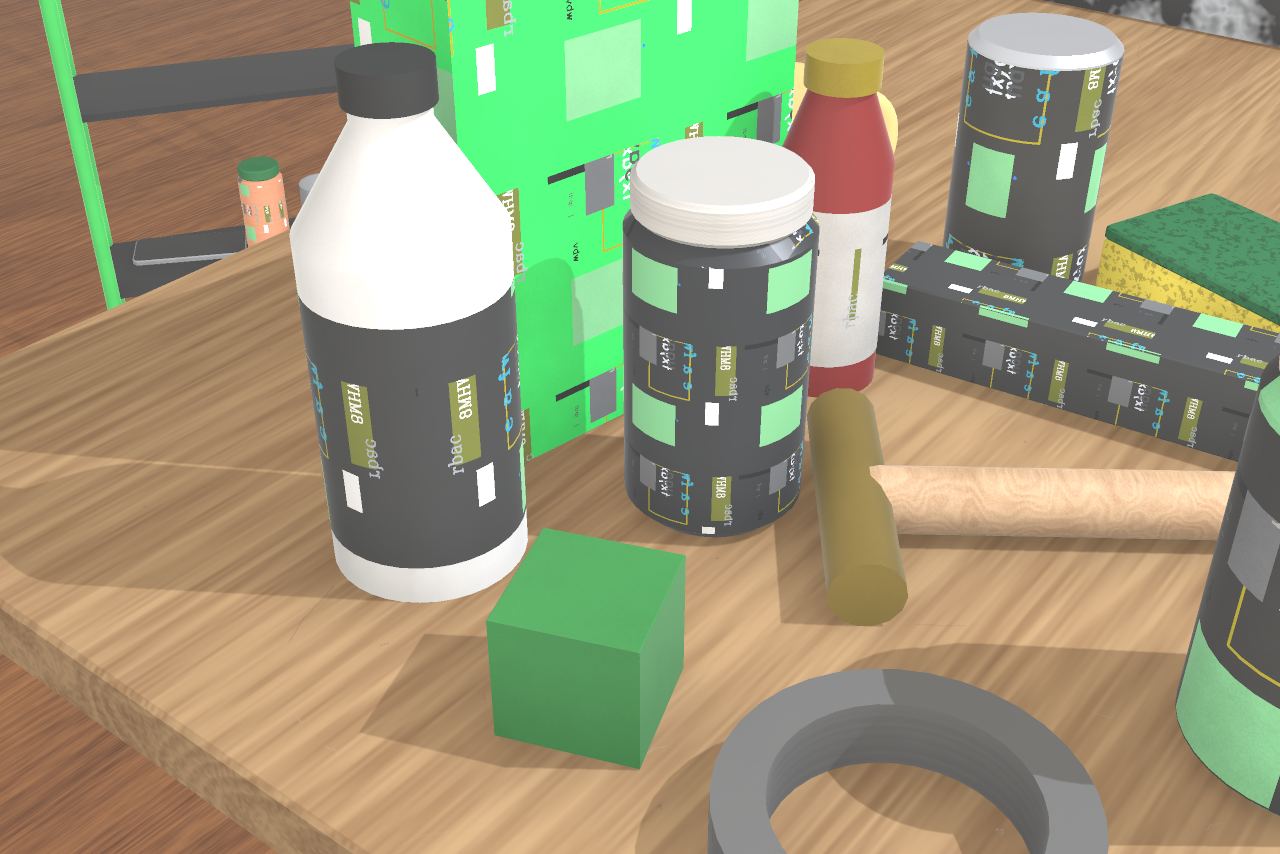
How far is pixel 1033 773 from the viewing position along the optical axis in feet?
1.344

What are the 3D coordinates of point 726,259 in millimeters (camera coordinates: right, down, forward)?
(28, -54, 474)

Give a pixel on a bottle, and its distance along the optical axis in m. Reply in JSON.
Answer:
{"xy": [845, 205], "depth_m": 0.572}

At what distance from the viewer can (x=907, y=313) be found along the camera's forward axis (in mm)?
631

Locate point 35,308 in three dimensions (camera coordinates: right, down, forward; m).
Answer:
(-1.043, -0.205, 2.552)

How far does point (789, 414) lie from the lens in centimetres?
51.6

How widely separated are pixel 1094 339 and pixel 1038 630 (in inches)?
5.75

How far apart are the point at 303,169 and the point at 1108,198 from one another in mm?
2490

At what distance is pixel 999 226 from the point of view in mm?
656

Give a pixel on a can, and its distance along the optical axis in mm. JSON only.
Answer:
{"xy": [1032, 140], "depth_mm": 631}

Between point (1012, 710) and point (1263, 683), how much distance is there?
6.8 cm

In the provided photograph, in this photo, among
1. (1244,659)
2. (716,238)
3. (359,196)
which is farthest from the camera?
(716,238)

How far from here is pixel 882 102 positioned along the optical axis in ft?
2.380

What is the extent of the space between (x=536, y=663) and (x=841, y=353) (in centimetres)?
23.2

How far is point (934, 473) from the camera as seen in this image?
20.82 inches

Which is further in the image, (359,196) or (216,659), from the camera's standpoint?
(216,659)

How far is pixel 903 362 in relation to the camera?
25.36 inches

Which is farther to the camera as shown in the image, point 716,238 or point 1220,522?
point 1220,522

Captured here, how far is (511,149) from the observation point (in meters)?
0.508
